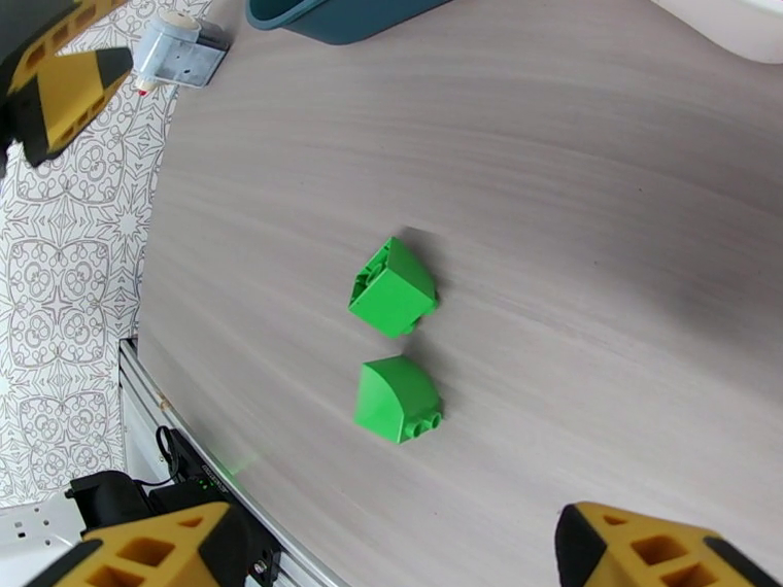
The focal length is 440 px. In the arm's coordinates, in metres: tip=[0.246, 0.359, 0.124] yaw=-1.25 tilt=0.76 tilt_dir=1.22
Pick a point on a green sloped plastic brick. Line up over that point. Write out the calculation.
Green sloped plastic brick: at (394, 285)
Spot straight below the gripper: (565, 421)
Error right in the picture ≈ -0.072 m
Error up in the picture ≈ 0.060 m
Picture right, in the arm's axes = (cos(yaw), sin(yaw)) = (cos(-1.25), sin(-1.25)) = (0.315, -0.949)
Picture up, in the arm's axes = (-sin(yaw), cos(yaw)) = (0.949, 0.315)
Move = error right × picture right + error up × picture up = -0.072 × (0.315, -0.949) + 0.060 × (0.949, 0.315) = (0.034, 0.087) m
Goal = tip + move = (0.246, 0.359) + (0.034, 0.087) = (0.280, 0.446) m
Length of the move = √(0.034² + 0.087²) = 0.093 m
Lined up to begin with (within 0.02 m)? 0.093 ≥ 0.02, so no
